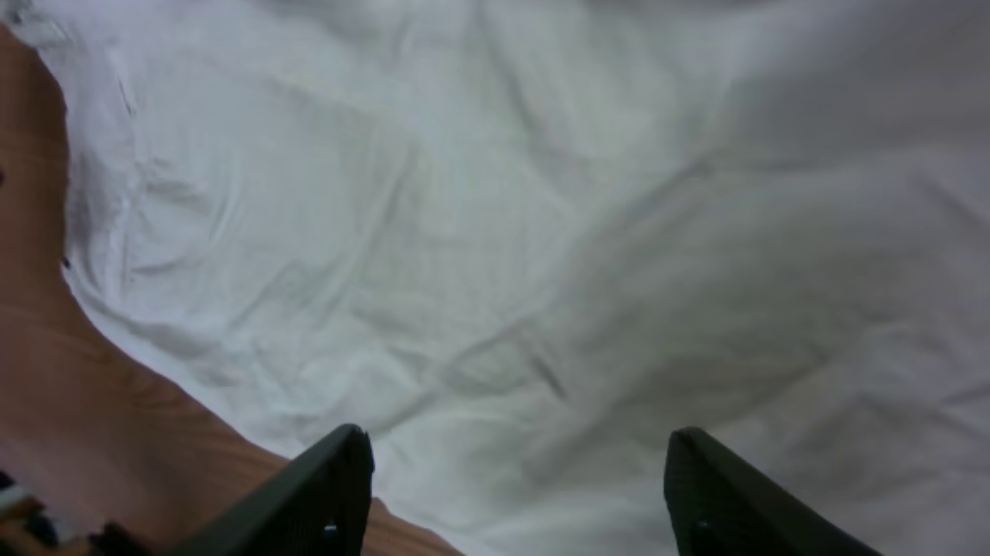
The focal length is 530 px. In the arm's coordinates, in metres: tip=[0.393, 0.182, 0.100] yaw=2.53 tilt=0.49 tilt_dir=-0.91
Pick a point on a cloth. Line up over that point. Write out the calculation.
Cloth: pixel (524, 216)
Going straight down, the gripper lands at: (657, 283)
Gap right in the picture ≈ -0.053 m
Gap up in the picture ≈ 0.019 m
Picture right, in the arm's axes = (cos(yaw), sin(yaw)) = (cos(2.53), sin(2.53)) = (-0.819, 0.574)
Picture up, in the arm's axes = (-sin(yaw), cos(yaw)) = (-0.574, -0.819)
Move = gap right × picture right + gap up × picture up = -0.053 × (-0.819, 0.574) + 0.019 × (-0.574, -0.819) = (0.033, -0.046) m
New position = tip + move = (0.393, 0.182) + (0.033, -0.046) = (0.426, 0.136) m
Length of the move = √(0.033² + (-0.046)²) = 0.057 m
Lined up already (within 0.02 m)? 0.057 ≥ 0.02, so no
